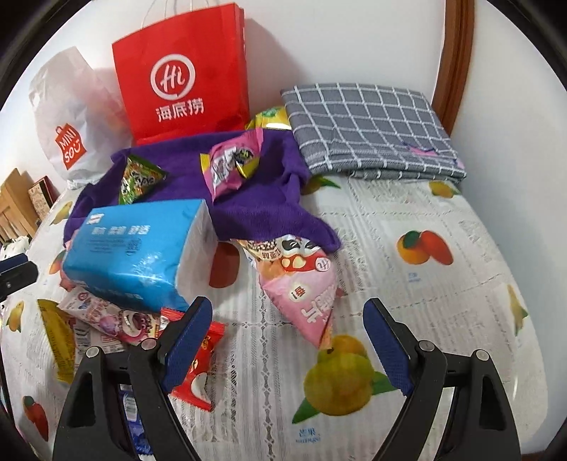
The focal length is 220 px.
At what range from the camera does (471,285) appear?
17.7cm

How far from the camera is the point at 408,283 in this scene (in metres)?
0.185

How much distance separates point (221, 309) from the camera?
0.563 feet

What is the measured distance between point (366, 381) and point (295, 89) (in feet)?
1.475

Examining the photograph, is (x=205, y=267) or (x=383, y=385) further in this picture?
(x=205, y=267)

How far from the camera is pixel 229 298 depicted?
179 millimetres

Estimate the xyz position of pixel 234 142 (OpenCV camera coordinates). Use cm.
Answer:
(-6.5, -11.9, 23.8)

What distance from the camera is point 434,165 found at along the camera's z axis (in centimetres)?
29.2

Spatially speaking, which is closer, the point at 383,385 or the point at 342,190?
the point at 383,385

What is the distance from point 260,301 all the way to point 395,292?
0.122 m

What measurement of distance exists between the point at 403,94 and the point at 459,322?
1.468 feet

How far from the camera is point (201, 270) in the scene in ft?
0.555

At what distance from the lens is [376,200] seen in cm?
26.5

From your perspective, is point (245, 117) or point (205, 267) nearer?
point (205, 267)

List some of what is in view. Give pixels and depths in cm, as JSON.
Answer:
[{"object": "folded grey checked cloth", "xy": [369, 131], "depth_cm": 32.4}, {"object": "large pink triangular packet", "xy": [301, 284], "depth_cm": 13.8}, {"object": "yellow packet", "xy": [271, 117], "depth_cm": 33.9}]

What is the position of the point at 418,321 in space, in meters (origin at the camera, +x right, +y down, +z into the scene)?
(0.116, 0.070, 0.160)

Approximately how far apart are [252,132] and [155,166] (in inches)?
5.74

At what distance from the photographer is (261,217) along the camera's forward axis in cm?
19.7
